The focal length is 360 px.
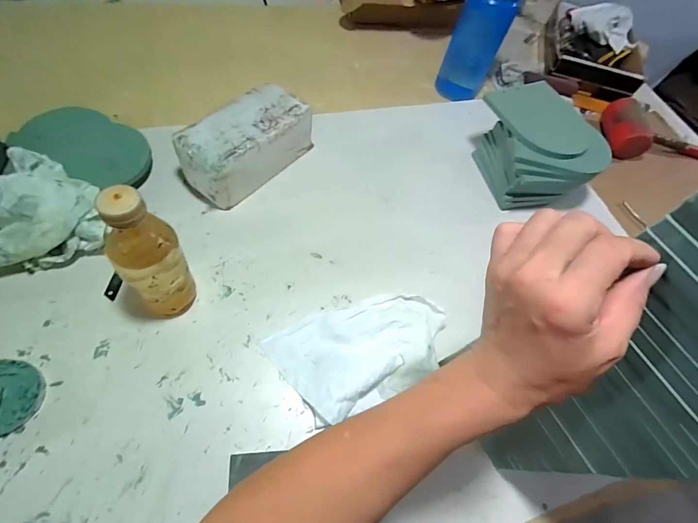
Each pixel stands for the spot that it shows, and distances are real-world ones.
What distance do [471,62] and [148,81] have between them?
0.82 metres

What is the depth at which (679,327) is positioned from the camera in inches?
8.43

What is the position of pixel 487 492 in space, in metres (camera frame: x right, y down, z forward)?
(0.174, 0.290, 0.449)

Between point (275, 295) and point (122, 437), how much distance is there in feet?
0.83

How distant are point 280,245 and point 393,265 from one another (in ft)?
0.62

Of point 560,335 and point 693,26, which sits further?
point 693,26

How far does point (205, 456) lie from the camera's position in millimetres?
425

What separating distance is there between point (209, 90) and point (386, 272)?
804 millimetres

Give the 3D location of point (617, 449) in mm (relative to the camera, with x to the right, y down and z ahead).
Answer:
(216, 151, 287)

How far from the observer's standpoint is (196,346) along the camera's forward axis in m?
0.49

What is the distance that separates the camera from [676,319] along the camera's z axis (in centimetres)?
21.4

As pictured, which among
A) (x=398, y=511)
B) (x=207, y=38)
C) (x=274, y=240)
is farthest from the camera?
(x=207, y=38)

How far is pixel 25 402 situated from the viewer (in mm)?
419

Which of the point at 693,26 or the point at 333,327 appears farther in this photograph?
the point at 693,26

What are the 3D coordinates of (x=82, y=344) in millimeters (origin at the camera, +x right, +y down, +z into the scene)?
(-346, 108, 465)

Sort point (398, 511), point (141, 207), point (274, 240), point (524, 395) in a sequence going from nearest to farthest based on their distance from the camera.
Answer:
point (524, 395)
point (141, 207)
point (398, 511)
point (274, 240)

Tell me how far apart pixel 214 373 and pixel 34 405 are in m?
0.20

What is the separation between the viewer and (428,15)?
2.905 ft

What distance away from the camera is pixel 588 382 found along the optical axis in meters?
0.20

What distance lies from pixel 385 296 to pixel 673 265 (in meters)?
0.38

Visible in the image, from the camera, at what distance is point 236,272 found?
0.55 meters

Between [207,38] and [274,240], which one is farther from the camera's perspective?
[207,38]

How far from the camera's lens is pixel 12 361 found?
43.9cm
